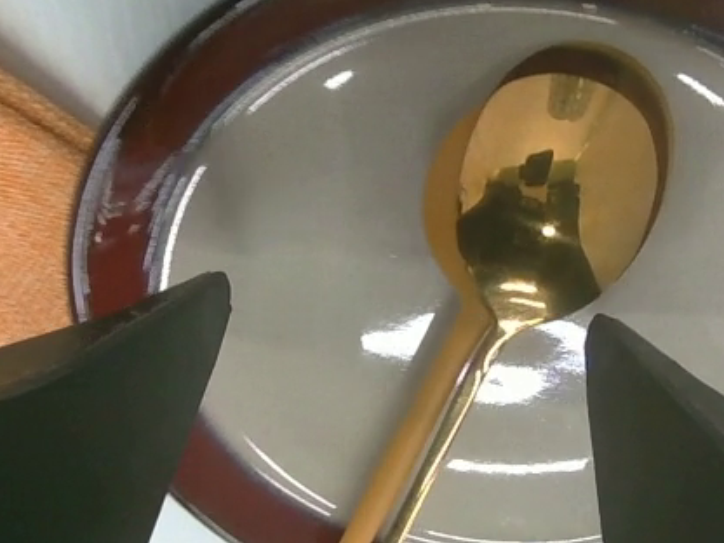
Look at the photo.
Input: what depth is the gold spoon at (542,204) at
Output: 13.2 centimeters
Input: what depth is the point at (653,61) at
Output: 12.3 centimeters
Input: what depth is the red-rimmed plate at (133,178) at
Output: 15.0 centimeters
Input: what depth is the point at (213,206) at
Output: 15.8 centimeters
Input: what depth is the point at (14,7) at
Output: 15.5 centimeters
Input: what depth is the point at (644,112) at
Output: 12.4 centimeters
